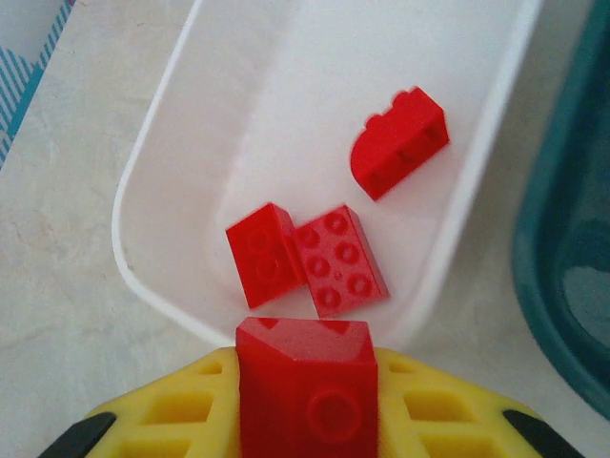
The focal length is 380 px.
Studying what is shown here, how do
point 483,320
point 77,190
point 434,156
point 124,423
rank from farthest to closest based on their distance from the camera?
point 77,190
point 434,156
point 483,320
point 124,423

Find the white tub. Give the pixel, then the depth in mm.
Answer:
(133, 191), 196 mm

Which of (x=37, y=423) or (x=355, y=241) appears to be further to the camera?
(x=37, y=423)

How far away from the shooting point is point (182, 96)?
20.7cm

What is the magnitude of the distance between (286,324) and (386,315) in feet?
0.341

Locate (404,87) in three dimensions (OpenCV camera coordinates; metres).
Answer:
(0.057, -0.079, 0.206)

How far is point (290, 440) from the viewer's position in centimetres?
7.1

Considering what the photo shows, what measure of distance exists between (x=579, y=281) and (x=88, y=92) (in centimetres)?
40.3

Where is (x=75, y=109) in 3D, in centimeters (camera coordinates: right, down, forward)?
(-21.5, -11.6, 35.4)

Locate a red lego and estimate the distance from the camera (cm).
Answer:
(307, 377), 6.9 cm

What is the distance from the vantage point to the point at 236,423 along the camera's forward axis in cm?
6.5

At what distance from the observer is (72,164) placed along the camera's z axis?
33.5 centimetres

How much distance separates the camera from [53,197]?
1.108 ft

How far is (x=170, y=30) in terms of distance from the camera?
31.5cm

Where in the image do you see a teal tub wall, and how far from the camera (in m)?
(572, 239), 0.154 m

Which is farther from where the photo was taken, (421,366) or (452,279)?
(452,279)

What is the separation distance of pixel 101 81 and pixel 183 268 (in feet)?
0.783

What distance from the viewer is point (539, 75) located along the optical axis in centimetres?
17.6

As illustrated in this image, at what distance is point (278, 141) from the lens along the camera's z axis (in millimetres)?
236

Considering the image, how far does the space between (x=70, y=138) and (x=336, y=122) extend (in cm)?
27.0
